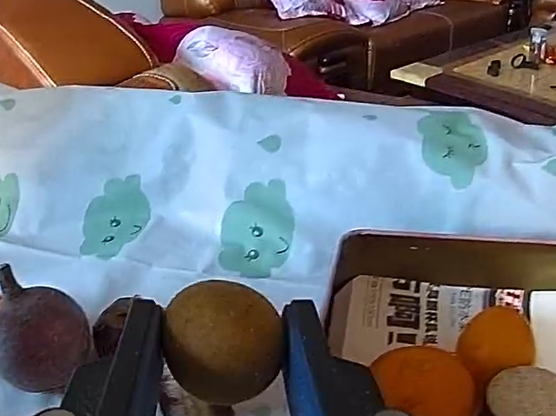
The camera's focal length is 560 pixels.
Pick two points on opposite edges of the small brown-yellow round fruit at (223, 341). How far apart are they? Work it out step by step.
Actual size ~ 2.7 cm
Endpoints: (223, 280), (223, 404)
Size in the image = 404 - 280 = 124 px
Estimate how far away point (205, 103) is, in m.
0.38
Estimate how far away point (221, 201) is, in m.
0.34
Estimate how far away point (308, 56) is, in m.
2.09
